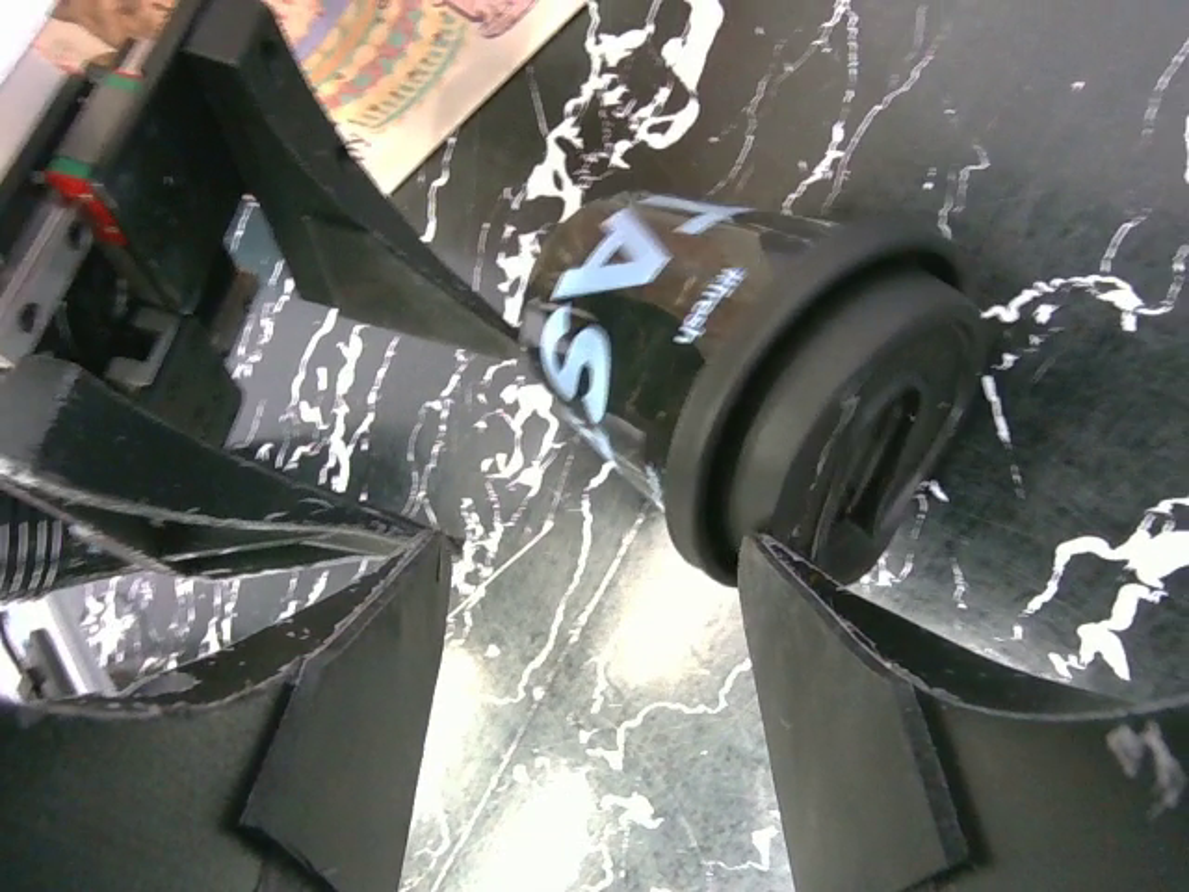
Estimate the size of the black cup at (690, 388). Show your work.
True span: about 10.5 cm
Opposite edges: (537, 371), (958, 420)
Apparent span = sqrt((958 - 537)^2 + (420 - 371)^2) = 424 px
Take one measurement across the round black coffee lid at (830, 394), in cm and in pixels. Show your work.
True span: about 8.2 cm
Opposite edges: (723, 582), (923, 233)
Apparent span = sqrt((923 - 723)^2 + (582 - 233)^2) = 402 px
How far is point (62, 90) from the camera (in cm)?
14.5
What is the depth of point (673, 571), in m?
0.244
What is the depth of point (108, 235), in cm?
15.5
